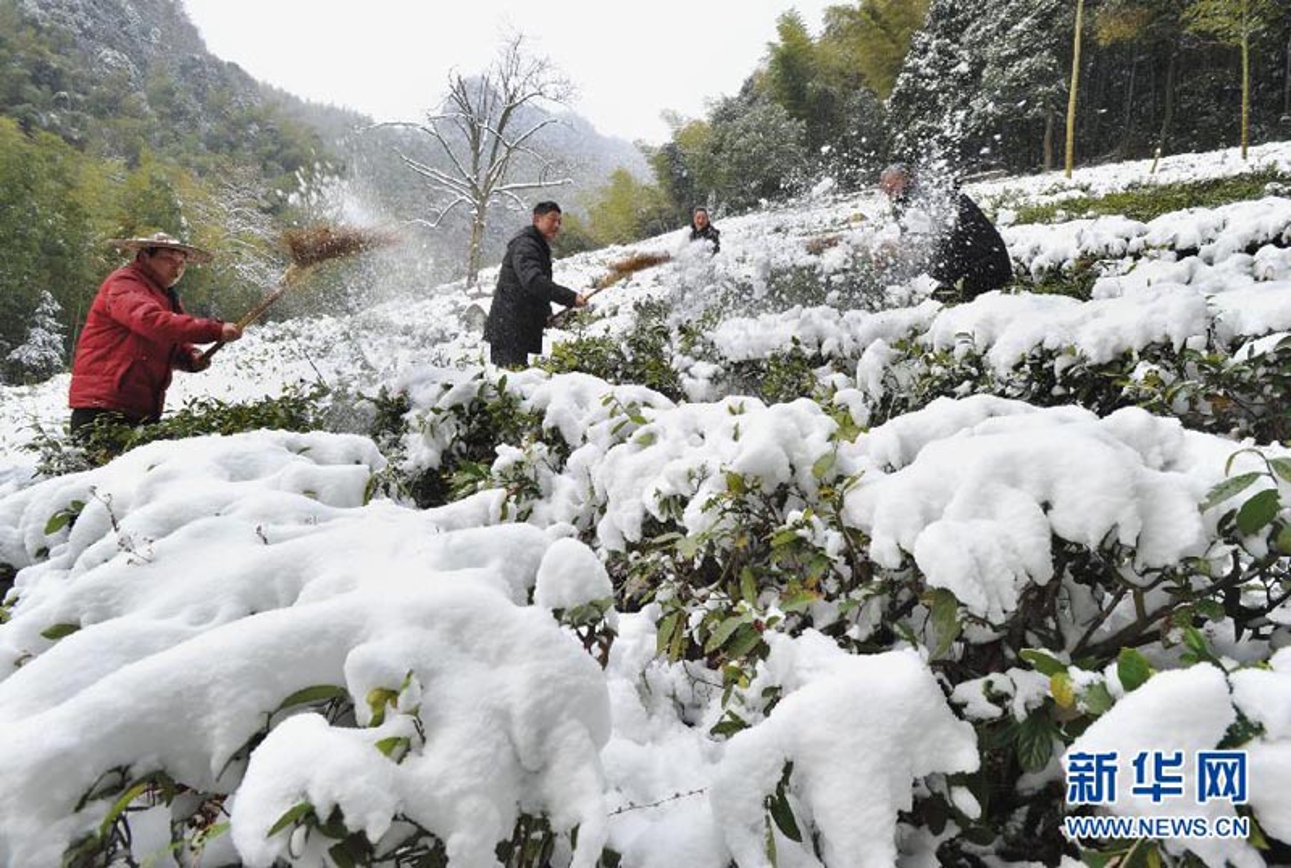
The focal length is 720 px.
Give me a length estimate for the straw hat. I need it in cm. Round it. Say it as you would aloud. Forty-three centimetres.
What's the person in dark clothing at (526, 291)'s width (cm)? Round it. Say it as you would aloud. Forty-five centimetres.
